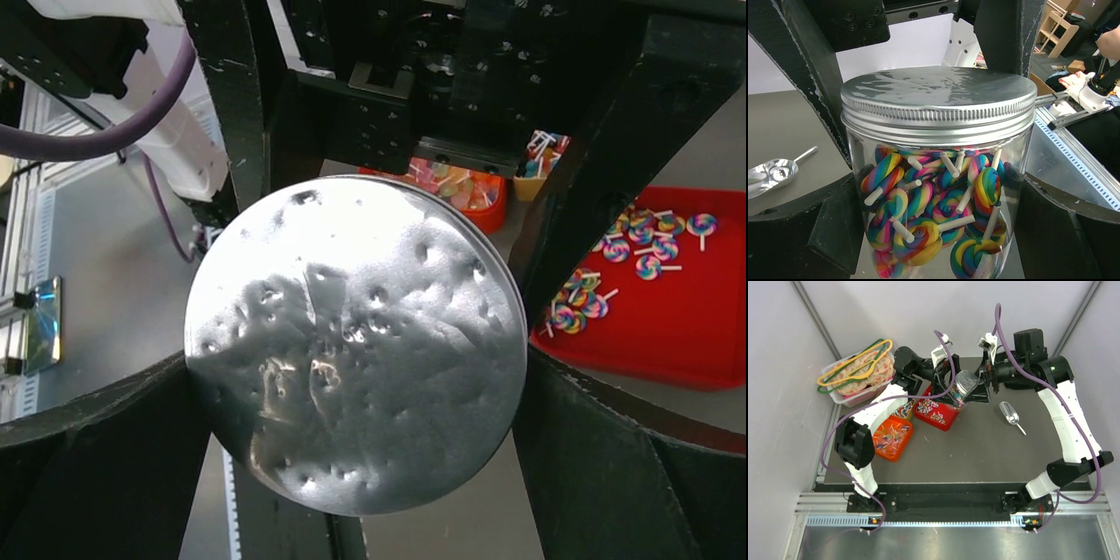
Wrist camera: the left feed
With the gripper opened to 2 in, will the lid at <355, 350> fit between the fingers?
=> no
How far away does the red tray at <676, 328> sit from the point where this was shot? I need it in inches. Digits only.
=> 17.9
